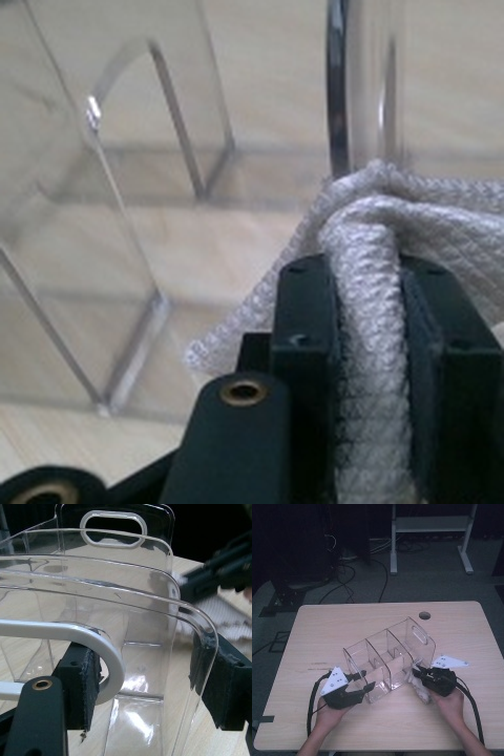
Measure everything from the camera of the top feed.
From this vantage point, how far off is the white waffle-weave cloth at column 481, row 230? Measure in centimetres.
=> 10.1 centimetres
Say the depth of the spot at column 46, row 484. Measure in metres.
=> 0.060 metres
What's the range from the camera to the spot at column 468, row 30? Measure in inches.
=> 12.9 inches
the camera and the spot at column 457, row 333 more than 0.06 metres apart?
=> Yes
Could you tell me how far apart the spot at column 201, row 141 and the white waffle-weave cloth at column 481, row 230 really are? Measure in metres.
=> 0.206 metres
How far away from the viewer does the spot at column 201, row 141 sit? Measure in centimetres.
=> 28.9 centimetres
